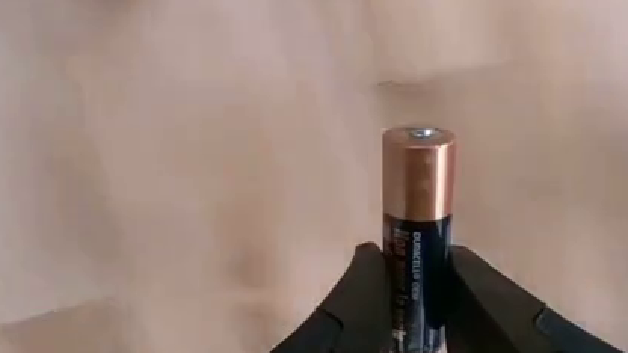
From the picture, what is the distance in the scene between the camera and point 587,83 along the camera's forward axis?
0.156 meters

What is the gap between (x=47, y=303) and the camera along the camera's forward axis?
0.167 m

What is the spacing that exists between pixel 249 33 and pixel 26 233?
0.308ft

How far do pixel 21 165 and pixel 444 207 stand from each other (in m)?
0.136

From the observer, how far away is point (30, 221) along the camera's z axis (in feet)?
0.539

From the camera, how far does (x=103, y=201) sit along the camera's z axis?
16.3cm

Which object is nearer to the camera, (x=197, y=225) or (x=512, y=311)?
(x=512, y=311)

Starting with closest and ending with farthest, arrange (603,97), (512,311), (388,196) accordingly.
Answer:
(512,311) < (388,196) < (603,97)

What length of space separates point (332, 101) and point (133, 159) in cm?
6.5

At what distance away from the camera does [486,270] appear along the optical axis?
8.8 centimetres

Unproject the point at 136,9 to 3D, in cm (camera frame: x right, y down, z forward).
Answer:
(-5.3, -5.0, 15.6)

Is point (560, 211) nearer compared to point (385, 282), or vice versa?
point (385, 282)

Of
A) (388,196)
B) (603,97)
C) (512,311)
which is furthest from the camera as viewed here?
(603,97)

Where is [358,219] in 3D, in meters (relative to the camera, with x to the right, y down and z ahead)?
(0.015, 0.014, 0.163)

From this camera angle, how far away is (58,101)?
16.0 cm

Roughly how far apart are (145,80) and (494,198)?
0.119 metres

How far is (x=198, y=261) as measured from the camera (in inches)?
6.49

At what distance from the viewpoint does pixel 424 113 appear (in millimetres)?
158

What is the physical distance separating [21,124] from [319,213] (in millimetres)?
95

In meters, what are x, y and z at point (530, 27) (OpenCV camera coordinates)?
(0.071, -0.049, 0.155)

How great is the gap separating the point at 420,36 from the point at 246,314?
0.353 ft

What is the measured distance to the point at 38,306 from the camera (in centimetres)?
16.7

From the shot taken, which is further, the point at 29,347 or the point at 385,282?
the point at 29,347
